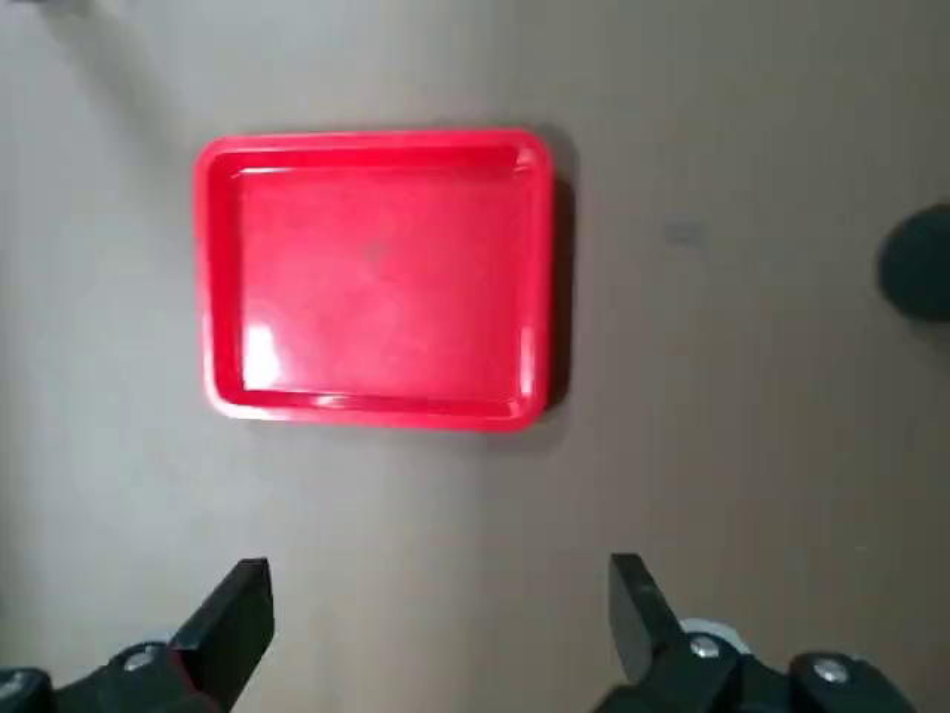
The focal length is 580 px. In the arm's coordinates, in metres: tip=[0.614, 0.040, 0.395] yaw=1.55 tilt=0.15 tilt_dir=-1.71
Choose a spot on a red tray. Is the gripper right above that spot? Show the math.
Red tray: pixel (379, 274)
Going straight down, the gripper lands at: (528, 380)
Gap right in the picture: about -0.143 m
Gap up in the picture: about 0.097 m
Picture right, in the arm's axes = (cos(yaw), sin(yaw)) = (cos(1.55), sin(1.55)) = (0.021, 1.000)
Picture up, in the arm's axes = (-sin(yaw), cos(yaw)) = (-1.000, 0.021)
Move = gap right * picture right + gap up * picture up = -0.143 * (0.021, 1.000) + 0.097 * (-1.000, 0.021) = (-0.100, -0.141) m
Goal = tip + move = (0.614, 0.040) + (-0.100, -0.141) = (0.514, -0.101) m
Length of the move = sqrt((-0.100)^2 + (-0.141)^2) = 0.173 m
Lined up (within 0.02 m)? 0.173 >= 0.02, so no
